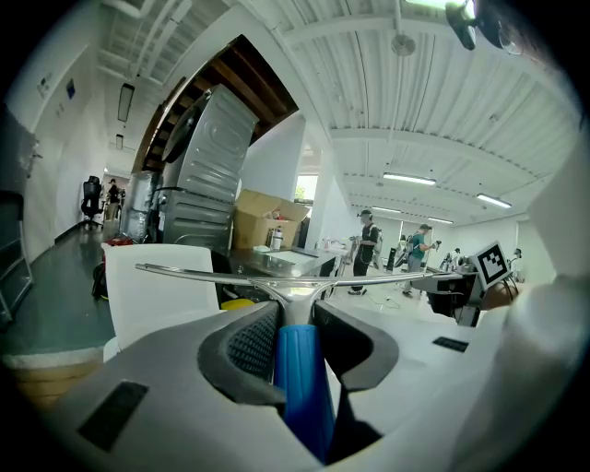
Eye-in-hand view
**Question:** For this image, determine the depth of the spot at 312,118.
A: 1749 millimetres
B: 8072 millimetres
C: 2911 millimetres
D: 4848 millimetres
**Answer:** A

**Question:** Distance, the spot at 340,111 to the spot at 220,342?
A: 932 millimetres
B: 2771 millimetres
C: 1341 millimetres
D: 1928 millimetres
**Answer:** B

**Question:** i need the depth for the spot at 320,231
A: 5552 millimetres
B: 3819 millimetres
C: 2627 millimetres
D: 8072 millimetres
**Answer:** C

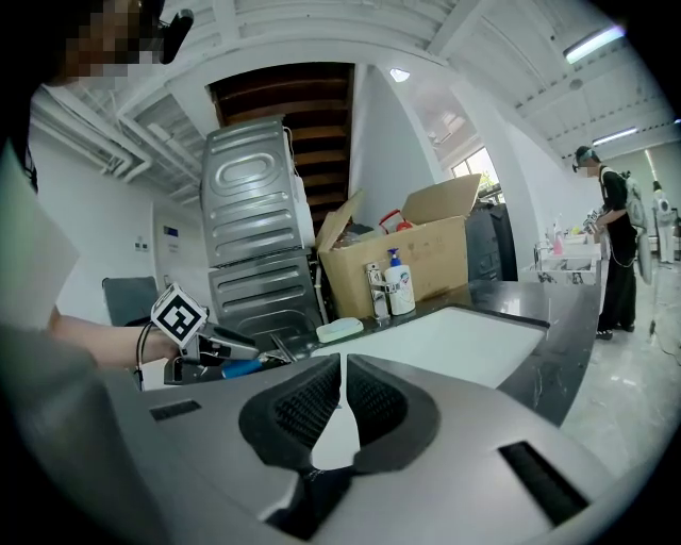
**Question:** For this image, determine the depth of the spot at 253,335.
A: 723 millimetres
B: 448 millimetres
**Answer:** A

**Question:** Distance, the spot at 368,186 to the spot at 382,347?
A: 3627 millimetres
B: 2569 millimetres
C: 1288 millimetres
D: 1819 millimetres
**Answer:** D

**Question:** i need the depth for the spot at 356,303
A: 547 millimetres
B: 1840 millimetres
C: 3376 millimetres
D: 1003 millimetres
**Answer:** A

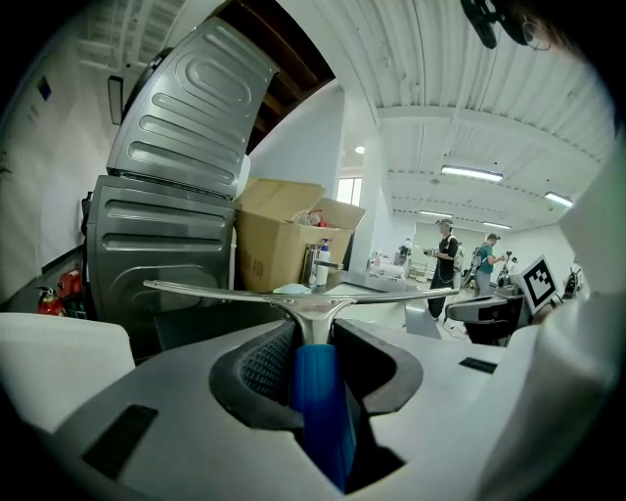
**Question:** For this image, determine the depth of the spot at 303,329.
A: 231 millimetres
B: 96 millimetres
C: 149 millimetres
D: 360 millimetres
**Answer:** B

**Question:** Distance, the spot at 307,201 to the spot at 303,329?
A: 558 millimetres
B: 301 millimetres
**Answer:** A

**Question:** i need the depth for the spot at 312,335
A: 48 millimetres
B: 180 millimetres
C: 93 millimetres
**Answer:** C

